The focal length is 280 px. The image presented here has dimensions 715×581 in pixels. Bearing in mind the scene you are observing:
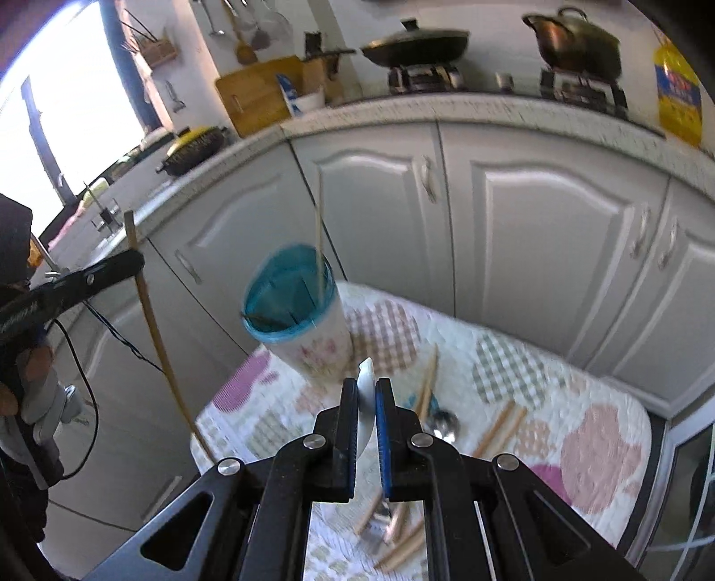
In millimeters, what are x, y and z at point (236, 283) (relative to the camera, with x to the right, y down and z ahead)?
(-348, -94, 711)

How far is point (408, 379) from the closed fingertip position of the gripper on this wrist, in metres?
0.21

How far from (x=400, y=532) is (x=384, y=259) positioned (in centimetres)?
74.0

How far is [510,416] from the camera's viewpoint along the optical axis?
10.37 inches

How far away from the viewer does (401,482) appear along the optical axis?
2.57 inches

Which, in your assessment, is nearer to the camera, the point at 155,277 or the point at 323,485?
the point at 323,485

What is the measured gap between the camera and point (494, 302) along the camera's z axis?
26.44 inches

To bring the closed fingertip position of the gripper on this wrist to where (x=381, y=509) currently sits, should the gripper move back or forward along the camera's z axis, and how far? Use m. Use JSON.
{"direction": "forward", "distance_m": 0.107}

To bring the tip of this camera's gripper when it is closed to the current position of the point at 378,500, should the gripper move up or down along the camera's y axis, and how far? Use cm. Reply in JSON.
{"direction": "down", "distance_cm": 15.6}

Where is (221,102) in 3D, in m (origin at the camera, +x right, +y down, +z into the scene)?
(-0.491, -0.759, 0.653)

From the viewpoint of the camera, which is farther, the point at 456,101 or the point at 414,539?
the point at 456,101

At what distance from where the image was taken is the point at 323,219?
86.4 cm

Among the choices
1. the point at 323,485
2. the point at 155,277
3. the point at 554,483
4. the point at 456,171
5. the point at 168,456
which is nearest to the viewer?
the point at 323,485

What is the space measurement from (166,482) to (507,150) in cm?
128.4

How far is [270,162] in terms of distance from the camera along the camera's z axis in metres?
0.64

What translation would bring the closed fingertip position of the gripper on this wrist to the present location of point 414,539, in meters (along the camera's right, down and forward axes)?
(0.053, 0.186, 0.076)

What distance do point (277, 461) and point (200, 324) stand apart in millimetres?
721

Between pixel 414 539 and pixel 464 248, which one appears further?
pixel 464 248

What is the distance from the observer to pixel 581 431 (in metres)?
0.22

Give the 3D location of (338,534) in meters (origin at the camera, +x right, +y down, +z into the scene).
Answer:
(-0.024, 0.232, 0.227)

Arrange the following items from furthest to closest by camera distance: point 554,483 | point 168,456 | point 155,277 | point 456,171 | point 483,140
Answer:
point 168,456 → point 155,277 → point 456,171 → point 483,140 → point 554,483

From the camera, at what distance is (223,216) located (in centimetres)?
60.5

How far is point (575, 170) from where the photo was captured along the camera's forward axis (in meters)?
0.30

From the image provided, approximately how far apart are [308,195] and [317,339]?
0.65m

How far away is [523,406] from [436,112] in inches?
18.61

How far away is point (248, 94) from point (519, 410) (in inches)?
45.91

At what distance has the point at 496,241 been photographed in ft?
1.74
